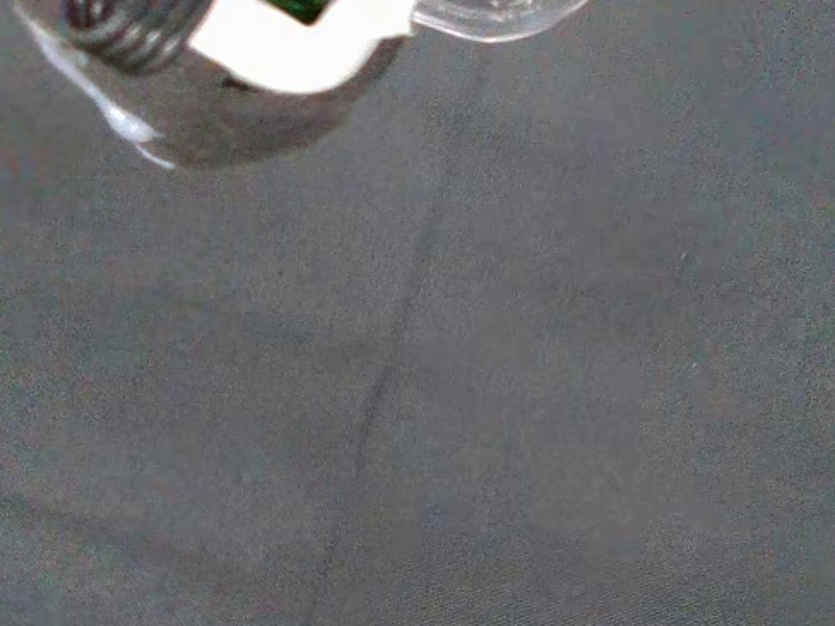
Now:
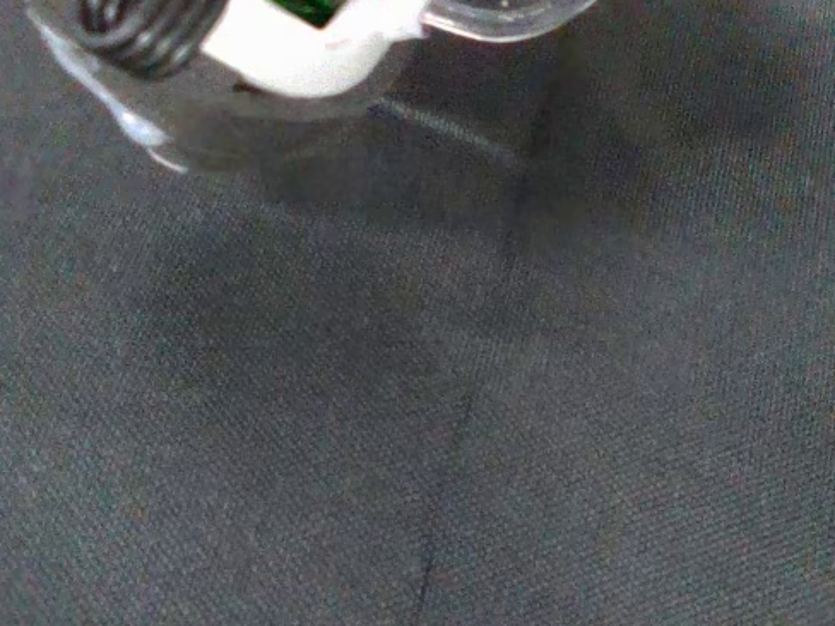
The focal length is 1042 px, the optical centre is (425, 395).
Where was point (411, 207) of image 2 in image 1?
[305, 437]
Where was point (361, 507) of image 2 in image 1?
[271, 606]
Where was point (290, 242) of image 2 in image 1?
[238, 456]
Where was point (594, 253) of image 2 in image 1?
[402, 466]
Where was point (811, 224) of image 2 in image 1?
[518, 453]
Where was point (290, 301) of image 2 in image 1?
[237, 491]
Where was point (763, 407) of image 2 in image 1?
[482, 556]
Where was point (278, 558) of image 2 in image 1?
out of view
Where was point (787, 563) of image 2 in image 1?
out of view
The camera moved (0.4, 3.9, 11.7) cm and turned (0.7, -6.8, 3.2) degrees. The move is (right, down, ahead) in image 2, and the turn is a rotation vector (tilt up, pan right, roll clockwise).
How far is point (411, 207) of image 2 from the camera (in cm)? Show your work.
Match in image 1: (305, 437)
Lens distortion: small
Without the rotation = (305, 437) rotated by (-0.7, 6.8, -3.2) degrees = (432, 453)
Disparity in y = 453 - 207 = 246 px
Pixels from centre = 453 - 395 = 58 px
Depth = (focal length × move down - pixels from centre × move ahead) / disparity = (1042 × 3.9 - 58 × 11.7) / 246 = (4063.8 - 678.6) / 246 = 3385.2 / 246 = 13.8 cm
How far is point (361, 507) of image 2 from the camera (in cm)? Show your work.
Match in image 1: (271, 606)
Lens distortion: small
Without the rotation = (271, 606) rotated by (-0.7, 6.8, -3.2) degrees = (408, 622)
Disparity in y = 622 - 507 = 115 px
Pixels from centre = 622 - 395 = 227 px
Depth = (focal length × move down - pixels from centre × move ahead) / disparity = (1042 × 3.9 - 227 × 11.7) / 115 = (4063.8 - 2655.9) / 115 = 1407.9 / 115 = 12.2 cm
